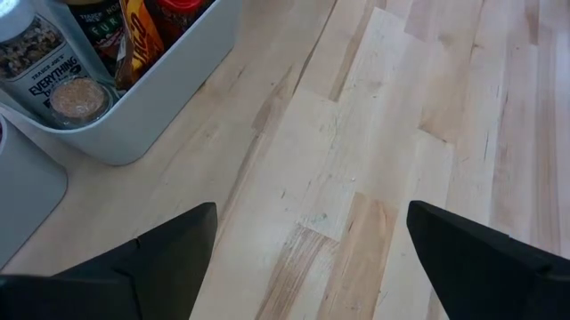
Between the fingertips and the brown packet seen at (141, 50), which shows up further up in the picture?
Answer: The brown packet seen at (141, 50).
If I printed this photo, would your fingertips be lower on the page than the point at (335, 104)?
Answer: Yes.
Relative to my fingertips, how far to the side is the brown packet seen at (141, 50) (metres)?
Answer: Left 0.10 m.
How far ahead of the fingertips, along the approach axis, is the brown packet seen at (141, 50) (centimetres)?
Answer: Roughly 10 cm.
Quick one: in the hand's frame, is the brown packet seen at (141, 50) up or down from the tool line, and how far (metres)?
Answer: Up 0.06 m.
